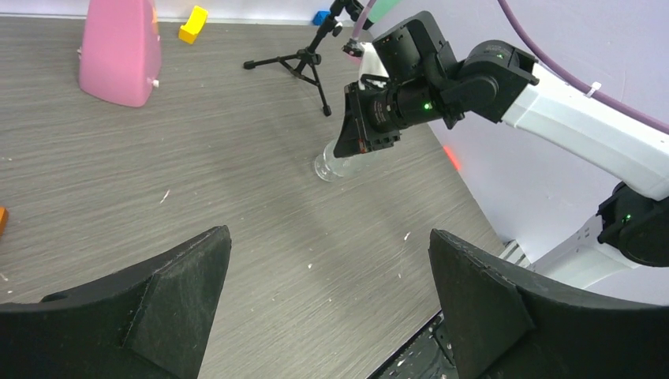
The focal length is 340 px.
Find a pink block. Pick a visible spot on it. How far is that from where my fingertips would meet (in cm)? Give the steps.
Where the fingertips would meet: pixel (327, 232), depth ≈ 14.9 cm
Pink block: pixel (121, 59), depth ≈ 45.2 cm
Forward = object depth - fingertip depth = 45.2 - 14.9 = 30.3 cm
Right of the fingertips ≈ -28.2 cm
Down from the fingertips ≈ -19.3 cm
Straight-line distance = √(forward² + right² + down²) = √(30.3² + (-28.2)² + (-19.3)²) = 45.7 cm
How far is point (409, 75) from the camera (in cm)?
38.8
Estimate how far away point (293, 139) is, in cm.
64.9
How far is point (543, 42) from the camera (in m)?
0.70
